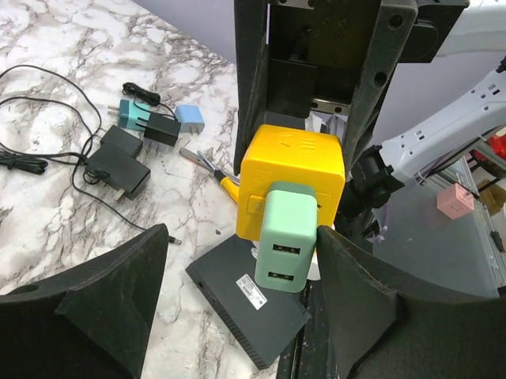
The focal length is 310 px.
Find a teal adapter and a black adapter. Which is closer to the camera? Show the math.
Teal adapter: pixel (290, 213), depth ≈ 15.1 cm
Black adapter: pixel (111, 165), depth ≈ 40.5 cm
Compare the depths: 15.1 < 40.5
Answer: teal adapter
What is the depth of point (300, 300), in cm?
47.0
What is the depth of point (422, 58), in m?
0.293
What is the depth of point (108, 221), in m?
0.402
